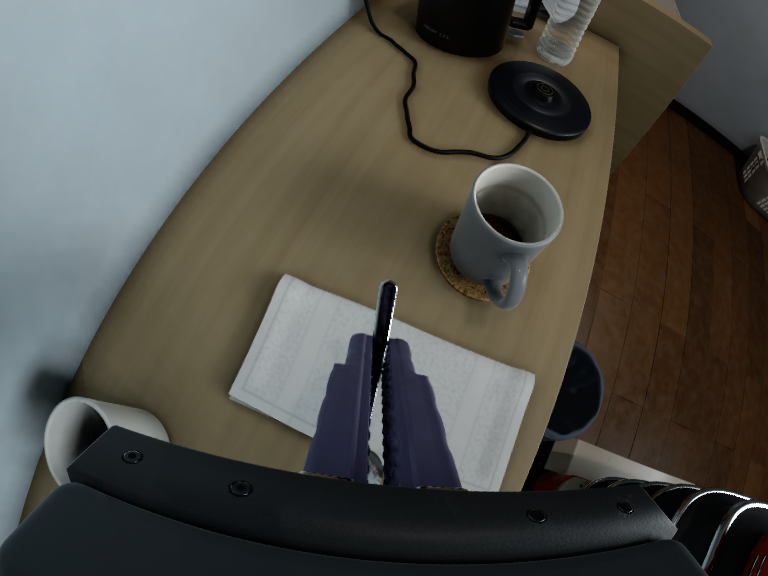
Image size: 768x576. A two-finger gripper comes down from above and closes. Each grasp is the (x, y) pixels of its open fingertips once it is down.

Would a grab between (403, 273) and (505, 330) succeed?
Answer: No

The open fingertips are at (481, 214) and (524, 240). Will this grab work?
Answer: No

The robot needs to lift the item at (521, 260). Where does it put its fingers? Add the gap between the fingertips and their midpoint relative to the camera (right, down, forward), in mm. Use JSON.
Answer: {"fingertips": [[454, 202], [543, 262]], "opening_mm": 90, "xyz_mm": [96, -47, 311]}

